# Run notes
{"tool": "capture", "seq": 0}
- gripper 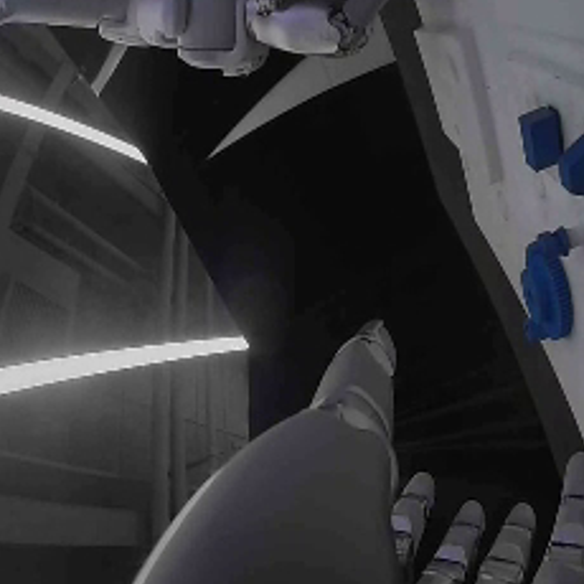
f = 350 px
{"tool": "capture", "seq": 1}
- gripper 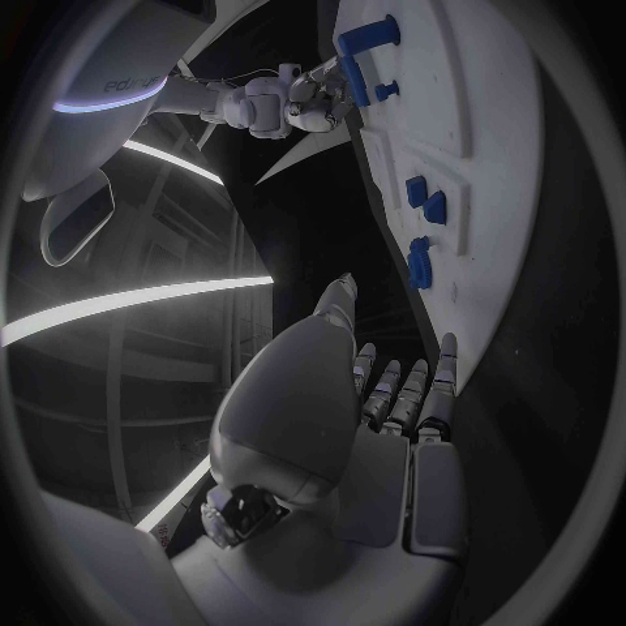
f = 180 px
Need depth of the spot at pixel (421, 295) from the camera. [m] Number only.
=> 0.27
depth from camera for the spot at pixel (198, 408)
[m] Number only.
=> 2.03
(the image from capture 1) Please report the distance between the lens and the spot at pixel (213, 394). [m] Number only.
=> 2.27
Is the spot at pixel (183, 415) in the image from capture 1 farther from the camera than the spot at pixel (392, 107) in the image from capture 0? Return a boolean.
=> True
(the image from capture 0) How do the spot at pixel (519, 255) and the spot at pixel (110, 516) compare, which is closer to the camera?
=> spot at pixel (519, 255)
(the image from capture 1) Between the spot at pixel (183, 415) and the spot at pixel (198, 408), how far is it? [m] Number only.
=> 0.26
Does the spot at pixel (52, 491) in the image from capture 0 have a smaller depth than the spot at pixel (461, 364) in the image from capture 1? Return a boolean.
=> False
